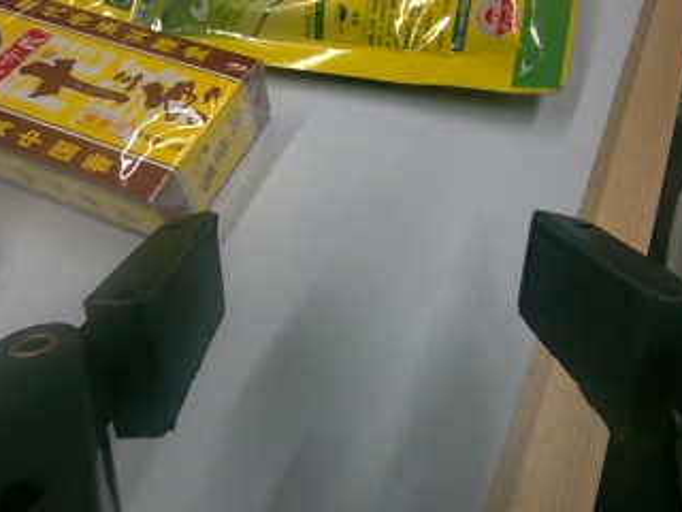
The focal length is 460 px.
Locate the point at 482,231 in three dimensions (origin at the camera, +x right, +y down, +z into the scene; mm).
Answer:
(43, -7, 139)

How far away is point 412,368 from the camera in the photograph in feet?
0.385

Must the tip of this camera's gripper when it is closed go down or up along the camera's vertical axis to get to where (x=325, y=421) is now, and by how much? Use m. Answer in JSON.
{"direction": "down", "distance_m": 0.033}

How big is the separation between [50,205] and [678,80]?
0.250 m

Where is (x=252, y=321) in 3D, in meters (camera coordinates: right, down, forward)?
(-0.024, 0.017, 0.124)

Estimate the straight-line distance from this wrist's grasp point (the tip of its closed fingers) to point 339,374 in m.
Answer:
0.026

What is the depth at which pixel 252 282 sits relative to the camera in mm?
130

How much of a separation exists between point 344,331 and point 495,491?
5.1cm

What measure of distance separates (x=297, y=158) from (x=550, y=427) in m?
0.107

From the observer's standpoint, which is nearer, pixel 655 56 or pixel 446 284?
pixel 446 284

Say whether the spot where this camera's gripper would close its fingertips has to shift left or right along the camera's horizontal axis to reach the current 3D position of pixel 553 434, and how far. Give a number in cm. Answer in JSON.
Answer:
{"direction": "right", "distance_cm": 4.0}

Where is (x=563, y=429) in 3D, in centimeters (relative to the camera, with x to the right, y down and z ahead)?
(5.4, 4.2, 11.1)

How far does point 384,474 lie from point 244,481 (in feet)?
0.105

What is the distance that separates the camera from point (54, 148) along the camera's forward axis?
122 mm

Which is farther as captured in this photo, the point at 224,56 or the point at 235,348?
the point at 224,56

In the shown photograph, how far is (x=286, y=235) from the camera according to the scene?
0.137 meters

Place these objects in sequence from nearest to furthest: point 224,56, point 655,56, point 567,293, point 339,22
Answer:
point 567,293
point 224,56
point 339,22
point 655,56

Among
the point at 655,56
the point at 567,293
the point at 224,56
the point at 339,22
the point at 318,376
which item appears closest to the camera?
the point at 567,293

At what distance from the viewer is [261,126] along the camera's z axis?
0.504 ft

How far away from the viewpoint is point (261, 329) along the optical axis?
0.122 meters

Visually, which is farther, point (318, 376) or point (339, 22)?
point (339, 22)

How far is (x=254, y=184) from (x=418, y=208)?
0.172 ft

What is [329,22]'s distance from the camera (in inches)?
6.45

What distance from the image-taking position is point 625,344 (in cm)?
6.7

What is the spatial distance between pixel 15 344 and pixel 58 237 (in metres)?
0.086

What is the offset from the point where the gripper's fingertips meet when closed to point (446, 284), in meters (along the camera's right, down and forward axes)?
(0.019, 0.002, 0.017)

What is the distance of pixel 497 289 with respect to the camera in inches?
5.08
